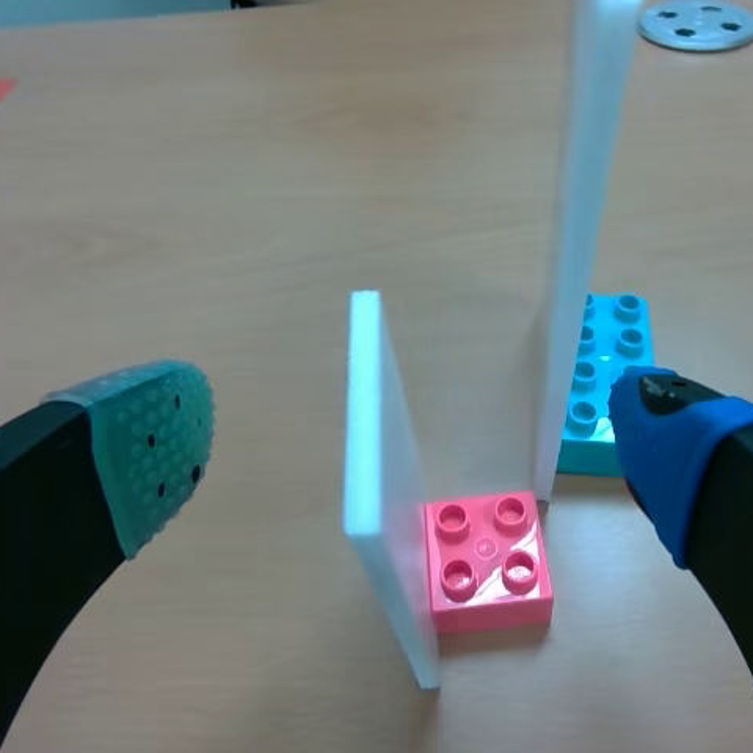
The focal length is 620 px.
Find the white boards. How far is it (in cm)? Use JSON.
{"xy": [374, 472], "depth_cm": 9.7}
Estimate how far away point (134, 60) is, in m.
0.420
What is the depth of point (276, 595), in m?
0.184
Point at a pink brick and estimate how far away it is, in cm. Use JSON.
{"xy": [488, 562], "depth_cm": 16.5}
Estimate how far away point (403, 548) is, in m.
0.117
